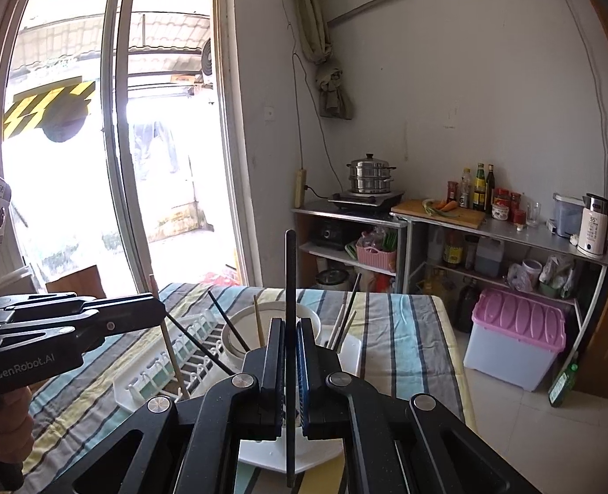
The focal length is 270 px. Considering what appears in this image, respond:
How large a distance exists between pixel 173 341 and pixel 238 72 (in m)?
1.372

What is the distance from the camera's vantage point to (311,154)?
168.1 cm

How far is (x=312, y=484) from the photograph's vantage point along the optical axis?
0.221 m

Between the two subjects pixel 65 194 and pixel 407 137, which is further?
pixel 407 137

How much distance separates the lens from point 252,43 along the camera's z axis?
3.965 ft

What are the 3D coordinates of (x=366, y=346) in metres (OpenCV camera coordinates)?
(0.114, 0.177, 0.455)

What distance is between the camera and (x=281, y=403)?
2.80 inches

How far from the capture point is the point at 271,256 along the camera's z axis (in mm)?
1655

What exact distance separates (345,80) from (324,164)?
25.32 inches

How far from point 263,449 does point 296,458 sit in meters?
0.045

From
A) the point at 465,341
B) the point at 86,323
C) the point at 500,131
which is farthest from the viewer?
the point at 465,341

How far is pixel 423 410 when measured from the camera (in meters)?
0.062

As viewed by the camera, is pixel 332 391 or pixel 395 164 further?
pixel 395 164

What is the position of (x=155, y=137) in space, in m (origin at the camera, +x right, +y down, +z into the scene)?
(-1.626, -1.238, 2.512)

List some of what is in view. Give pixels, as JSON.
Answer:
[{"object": "black chopstick", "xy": [290, 360]}]

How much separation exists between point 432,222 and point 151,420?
4.011 ft

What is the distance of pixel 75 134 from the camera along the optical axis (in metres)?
0.829

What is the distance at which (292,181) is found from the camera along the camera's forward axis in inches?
63.94
